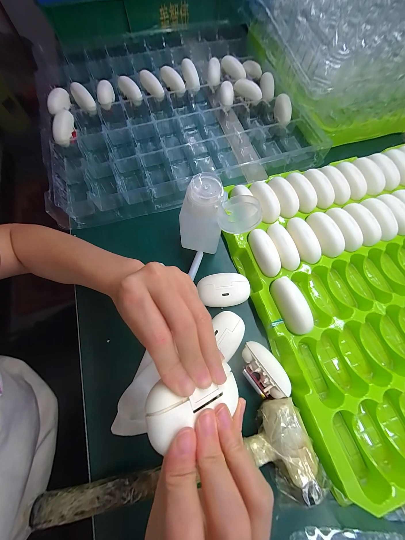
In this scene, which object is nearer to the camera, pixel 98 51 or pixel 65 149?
pixel 65 149

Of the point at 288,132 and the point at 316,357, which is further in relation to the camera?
the point at 288,132

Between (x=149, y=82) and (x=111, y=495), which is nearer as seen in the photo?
(x=111, y=495)

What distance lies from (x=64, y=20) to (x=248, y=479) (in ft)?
2.472

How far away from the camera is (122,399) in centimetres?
20.6

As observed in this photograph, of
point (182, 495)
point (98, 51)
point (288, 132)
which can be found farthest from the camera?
point (98, 51)

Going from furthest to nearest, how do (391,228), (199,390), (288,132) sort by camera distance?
(288,132)
(391,228)
(199,390)

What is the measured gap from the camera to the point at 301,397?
0.206 m

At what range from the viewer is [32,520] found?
178 mm

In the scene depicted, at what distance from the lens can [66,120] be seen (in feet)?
1.103

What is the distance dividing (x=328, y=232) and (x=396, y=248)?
115 mm

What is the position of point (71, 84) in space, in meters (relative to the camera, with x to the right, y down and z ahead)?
(-0.234, -0.333, 0.345)

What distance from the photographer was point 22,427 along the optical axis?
0.216 metres

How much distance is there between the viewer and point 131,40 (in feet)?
1.418

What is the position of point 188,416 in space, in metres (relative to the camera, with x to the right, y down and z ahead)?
(-0.008, 0.086, 0.112)

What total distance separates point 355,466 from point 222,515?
0.214 metres

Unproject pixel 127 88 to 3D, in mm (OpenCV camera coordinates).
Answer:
(-139, -335, 357)

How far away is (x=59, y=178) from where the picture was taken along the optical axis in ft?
0.967

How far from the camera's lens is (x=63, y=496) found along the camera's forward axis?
18.4cm

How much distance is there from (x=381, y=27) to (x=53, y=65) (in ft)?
2.001

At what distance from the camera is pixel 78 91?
34.2 cm

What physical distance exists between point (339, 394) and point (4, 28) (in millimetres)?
1830

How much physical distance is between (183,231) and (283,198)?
15.7 cm
